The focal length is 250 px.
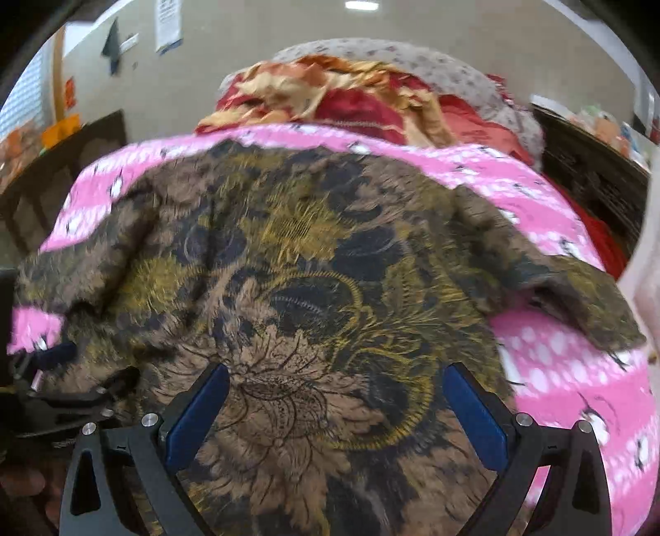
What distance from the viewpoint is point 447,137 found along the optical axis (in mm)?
626

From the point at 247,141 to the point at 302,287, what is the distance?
11.12 inches

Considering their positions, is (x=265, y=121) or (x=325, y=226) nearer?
(x=325, y=226)

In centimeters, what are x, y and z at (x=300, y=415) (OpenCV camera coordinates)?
(-1.8, 6.9, 12.9)

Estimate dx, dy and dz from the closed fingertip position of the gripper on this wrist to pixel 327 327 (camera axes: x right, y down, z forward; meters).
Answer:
(-0.005, -0.011, 0.046)

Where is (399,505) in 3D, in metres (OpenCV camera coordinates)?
(0.033, 0.107, 0.090)

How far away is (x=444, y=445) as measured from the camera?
0.11 metres

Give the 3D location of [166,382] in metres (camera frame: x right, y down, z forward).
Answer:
(-0.109, 0.060, 0.134)

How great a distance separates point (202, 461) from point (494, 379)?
0.626 feet

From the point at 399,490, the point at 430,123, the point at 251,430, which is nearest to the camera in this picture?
the point at 399,490

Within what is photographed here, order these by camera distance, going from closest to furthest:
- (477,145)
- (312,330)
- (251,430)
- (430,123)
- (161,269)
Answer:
(251,430)
(312,330)
(161,269)
(477,145)
(430,123)

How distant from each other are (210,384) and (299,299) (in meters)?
0.11

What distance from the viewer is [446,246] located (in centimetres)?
22.5

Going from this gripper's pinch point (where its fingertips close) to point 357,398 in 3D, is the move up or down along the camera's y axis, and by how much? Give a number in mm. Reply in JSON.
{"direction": "down", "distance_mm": 25}

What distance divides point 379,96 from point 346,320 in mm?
738

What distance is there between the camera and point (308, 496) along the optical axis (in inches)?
4.00

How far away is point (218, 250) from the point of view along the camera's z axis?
218 millimetres

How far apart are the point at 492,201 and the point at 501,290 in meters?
0.19

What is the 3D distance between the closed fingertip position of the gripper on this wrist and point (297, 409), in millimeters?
36

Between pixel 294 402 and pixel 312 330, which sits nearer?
pixel 294 402

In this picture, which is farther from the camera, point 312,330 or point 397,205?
point 397,205

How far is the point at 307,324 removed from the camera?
17.6cm

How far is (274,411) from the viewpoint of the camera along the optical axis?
130mm

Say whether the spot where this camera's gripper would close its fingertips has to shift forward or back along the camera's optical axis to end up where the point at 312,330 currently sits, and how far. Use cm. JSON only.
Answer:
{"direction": "forward", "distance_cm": 4.4}

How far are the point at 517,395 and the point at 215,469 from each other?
0.20m

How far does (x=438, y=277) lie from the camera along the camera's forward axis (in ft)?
0.67

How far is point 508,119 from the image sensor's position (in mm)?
635
